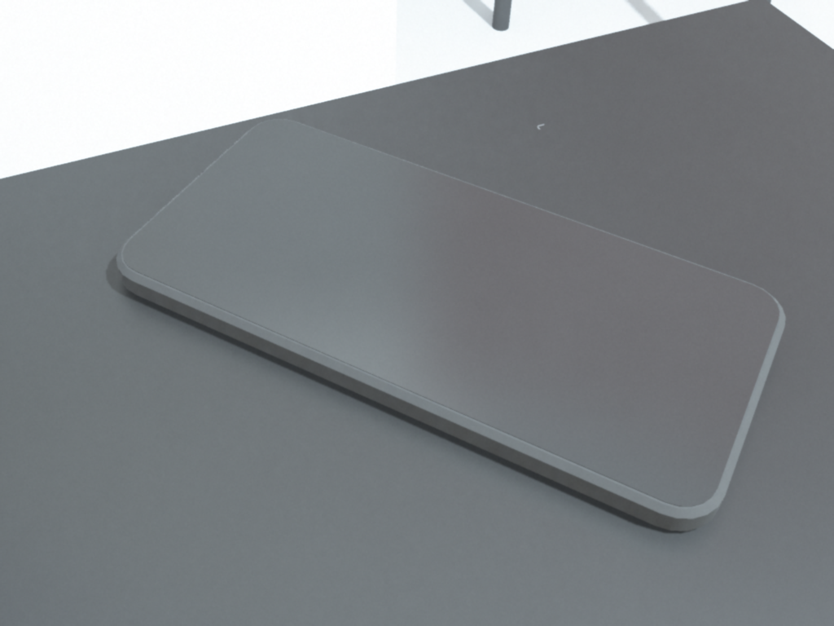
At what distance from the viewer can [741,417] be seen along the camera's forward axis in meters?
0.22

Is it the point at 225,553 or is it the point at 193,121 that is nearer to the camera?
the point at 225,553

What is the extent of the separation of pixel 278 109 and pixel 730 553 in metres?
0.60

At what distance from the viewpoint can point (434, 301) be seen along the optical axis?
0.781 ft

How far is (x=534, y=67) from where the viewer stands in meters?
0.33

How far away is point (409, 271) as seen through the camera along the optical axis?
245mm

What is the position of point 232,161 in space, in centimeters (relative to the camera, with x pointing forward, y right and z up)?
(27.3, -5.3, 4.3)

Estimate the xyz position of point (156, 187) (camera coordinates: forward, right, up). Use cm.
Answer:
(27.7, -7.6, 3.6)

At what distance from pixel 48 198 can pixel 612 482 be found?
17.6 centimetres

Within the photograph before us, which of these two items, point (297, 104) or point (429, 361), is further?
point (297, 104)

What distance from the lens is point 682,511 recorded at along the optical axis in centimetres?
20.0

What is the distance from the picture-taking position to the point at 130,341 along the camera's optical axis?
0.777 ft

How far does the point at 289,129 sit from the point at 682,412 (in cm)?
14.2

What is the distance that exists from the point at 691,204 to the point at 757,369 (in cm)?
7.0

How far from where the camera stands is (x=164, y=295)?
239mm

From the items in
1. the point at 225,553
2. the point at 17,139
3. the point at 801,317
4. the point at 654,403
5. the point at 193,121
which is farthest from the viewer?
the point at 193,121

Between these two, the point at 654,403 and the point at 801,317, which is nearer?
the point at 654,403

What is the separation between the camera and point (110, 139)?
696mm

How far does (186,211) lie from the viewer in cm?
25.8

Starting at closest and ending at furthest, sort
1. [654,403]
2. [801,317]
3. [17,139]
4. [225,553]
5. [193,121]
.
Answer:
[225,553] < [654,403] < [801,317] < [17,139] < [193,121]

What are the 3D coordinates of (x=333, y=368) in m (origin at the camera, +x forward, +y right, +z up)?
(0.224, -0.020, -0.013)

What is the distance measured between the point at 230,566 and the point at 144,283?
0.08 m

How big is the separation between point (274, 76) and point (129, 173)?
1.510 ft
